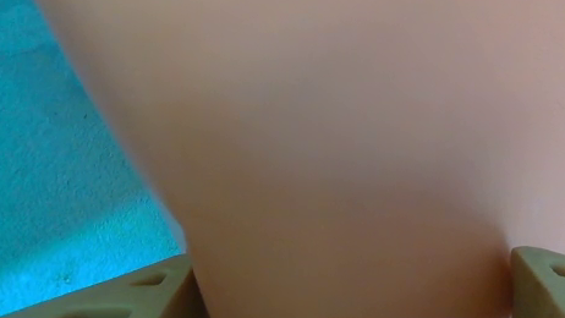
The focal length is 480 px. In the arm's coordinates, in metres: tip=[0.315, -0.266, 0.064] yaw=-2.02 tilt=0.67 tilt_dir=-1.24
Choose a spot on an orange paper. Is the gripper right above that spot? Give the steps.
Orange paper: pixel (369, 53)
Spot straight below the gripper: (356, 272)
Error right in the image ≈ 0.002 m
Error up in the image ≈ 0.043 m
Image right, in the arm's axes = (cos(yaw), sin(yaw)) = (cos(-2.02), sin(-2.02)) = (-0.434, -0.901)
Image up, in the arm's axes = (-sin(yaw), cos(yaw)) = (0.901, -0.434)
Move = error right * image right + error up * image up = 0.002 * (-0.434, -0.901) + 0.043 * (0.901, -0.434) = (0.038, -0.020) m
Target = tip + move = (0.315, -0.266) + (0.038, -0.020) = (0.353, -0.286) m
Length of the move = sqrt(0.038^2 + (-0.020)^2) = 0.043 m
Lined up (within 0.02 m)? 0.043 >= 0.02, so no
